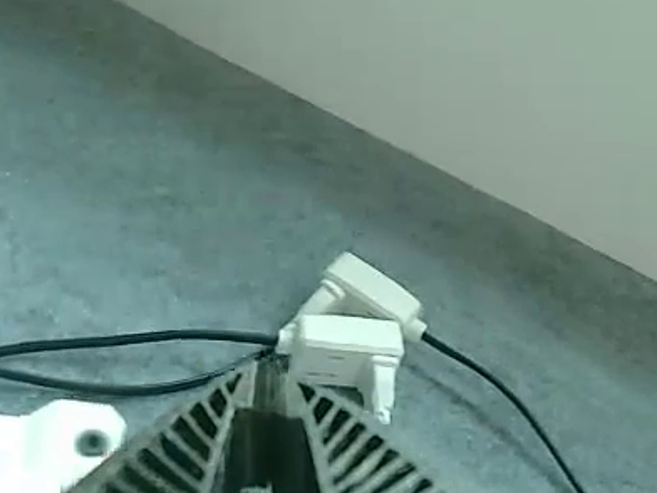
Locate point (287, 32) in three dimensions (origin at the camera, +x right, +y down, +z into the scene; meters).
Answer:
(-0.029, -0.153, 0.540)

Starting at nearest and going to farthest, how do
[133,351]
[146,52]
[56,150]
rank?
[133,351] < [56,150] < [146,52]

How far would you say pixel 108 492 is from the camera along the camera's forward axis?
3.63 inches

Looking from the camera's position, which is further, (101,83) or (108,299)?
(101,83)

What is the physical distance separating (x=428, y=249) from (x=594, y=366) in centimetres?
11.5

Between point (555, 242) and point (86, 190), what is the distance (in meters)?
0.303

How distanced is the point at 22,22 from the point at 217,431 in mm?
484

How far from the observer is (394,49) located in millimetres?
509

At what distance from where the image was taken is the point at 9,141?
413 millimetres

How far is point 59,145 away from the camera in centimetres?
42.5

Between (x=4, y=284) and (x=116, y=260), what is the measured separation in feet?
0.169

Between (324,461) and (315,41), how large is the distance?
0.467 meters

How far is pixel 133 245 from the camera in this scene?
0.379 metres

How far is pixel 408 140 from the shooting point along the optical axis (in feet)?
1.759

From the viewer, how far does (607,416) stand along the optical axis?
39.5 cm

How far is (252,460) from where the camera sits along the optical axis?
0.376 feet

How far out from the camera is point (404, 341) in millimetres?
390

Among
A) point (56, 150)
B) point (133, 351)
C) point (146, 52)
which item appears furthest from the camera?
point (146, 52)

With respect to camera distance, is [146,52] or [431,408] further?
[146,52]

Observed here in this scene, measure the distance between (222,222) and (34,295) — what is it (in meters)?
0.112

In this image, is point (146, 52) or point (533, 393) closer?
point (533, 393)

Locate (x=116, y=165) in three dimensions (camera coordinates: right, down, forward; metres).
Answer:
(-0.119, -0.046, 0.427)

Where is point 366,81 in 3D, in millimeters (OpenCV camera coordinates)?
(27, -116, 529)
